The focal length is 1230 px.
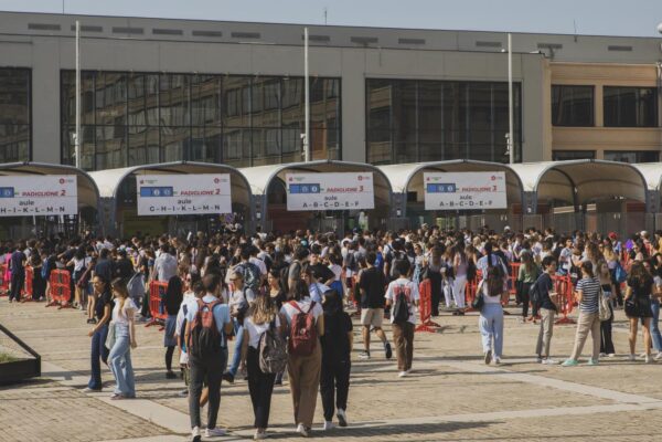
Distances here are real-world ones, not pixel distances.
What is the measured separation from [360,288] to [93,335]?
507cm

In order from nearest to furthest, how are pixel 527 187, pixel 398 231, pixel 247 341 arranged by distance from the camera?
pixel 247 341, pixel 398 231, pixel 527 187

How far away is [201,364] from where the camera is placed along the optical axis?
12195mm

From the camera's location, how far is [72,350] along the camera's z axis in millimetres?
21250

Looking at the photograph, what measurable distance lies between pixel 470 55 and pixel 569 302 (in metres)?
40.2

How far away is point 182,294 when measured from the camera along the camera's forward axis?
1795cm

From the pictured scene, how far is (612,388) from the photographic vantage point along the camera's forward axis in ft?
52.1

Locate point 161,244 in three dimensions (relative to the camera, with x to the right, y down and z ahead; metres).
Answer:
(-3.83, 0.54, 27.88)

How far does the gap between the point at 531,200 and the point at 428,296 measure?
69.4 feet

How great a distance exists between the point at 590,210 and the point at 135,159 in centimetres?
2177

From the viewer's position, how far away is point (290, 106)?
61.7m

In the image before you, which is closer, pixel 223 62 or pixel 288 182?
pixel 288 182

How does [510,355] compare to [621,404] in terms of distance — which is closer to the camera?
[621,404]

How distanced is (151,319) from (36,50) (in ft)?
112

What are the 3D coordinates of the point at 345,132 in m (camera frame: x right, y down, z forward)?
(0.75, -4.50, 62.44)

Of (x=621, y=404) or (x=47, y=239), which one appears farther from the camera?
(x=47, y=239)

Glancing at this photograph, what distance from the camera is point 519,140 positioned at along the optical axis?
6550 cm

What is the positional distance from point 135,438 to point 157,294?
43.1 ft

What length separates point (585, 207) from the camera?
49.9 m

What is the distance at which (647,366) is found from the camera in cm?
1819

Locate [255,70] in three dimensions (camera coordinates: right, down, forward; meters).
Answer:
(-3.75, -7.48, 61.16)

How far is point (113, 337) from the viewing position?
15547mm

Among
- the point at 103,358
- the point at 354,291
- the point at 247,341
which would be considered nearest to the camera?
the point at 247,341
